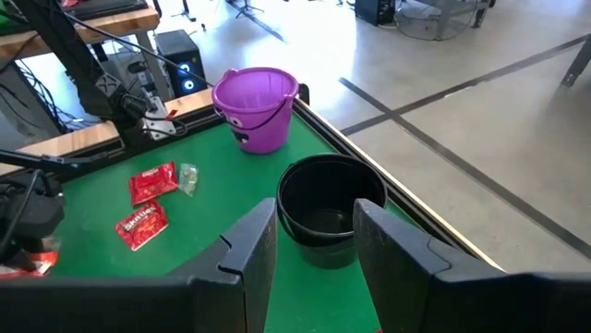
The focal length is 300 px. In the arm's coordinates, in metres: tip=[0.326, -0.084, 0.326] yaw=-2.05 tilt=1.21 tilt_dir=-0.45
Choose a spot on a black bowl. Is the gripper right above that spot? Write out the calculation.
Black bowl: pixel (328, 208)
Spot straight below the gripper: below the image
Offset right in the image ≈ 0.023 m
Offset up in the image ≈ 0.264 m
Image right, in the arm's axes = (cos(yaw), sin(yaw)) = (cos(-2.05), sin(-2.05)) = (-0.461, -0.887)
Image up, in the arm's axes = (-sin(yaw), cos(yaw)) = (0.887, -0.461)
Move = offset right × image right + offset up × image up = 0.023 × (-0.461, -0.887) + 0.264 × (0.887, -0.461) = (0.224, -0.142) m
Goal = tip + move = (0.326, -0.084) + (0.224, -0.142) = (0.550, -0.226) m
Length of the move = √(0.224² + (-0.142)²) = 0.265 m
Lined up (within 0.02 m)? 0.265 ≥ 0.02, so no
